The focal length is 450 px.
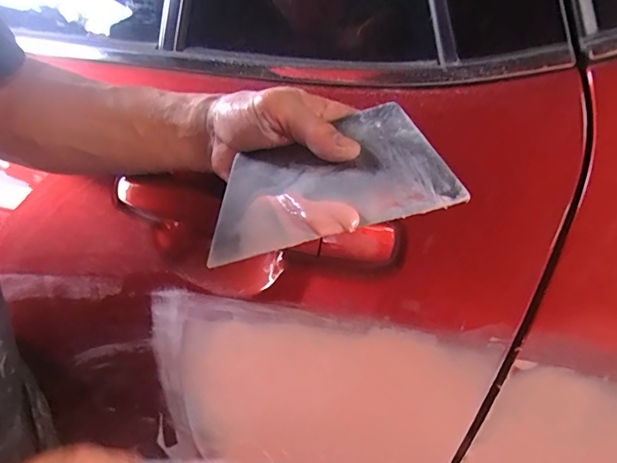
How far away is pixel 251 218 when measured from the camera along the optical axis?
26.7 cm

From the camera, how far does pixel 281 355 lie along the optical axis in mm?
372

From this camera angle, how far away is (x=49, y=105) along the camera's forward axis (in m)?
0.343

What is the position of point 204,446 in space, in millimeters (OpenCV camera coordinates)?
(-101, 209, 441)

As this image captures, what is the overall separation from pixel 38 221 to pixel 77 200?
2.37 inches

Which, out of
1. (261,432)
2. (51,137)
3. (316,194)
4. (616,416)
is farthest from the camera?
(261,432)

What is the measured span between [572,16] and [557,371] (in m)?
0.235

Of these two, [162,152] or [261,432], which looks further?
[261,432]

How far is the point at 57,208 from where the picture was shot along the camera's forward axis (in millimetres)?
431

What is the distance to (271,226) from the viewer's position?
25.8 cm

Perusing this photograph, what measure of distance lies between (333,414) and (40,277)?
31.9cm

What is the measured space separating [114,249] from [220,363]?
141 mm

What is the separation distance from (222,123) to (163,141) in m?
0.062

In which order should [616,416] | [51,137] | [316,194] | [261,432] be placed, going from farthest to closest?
[261,432] > [51,137] > [616,416] > [316,194]

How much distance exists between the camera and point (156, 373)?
427 mm

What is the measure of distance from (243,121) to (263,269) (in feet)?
0.407

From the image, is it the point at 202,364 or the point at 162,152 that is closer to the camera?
the point at 162,152

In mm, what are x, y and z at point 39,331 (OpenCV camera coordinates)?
(-287, 106, 483)

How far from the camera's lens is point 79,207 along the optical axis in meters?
0.418

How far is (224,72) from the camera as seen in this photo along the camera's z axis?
37.7 centimetres

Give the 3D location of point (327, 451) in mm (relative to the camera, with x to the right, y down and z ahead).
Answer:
(16, 183, 376)

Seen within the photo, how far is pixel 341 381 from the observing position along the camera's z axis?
1.165 ft

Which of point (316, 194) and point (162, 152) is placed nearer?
point (316, 194)
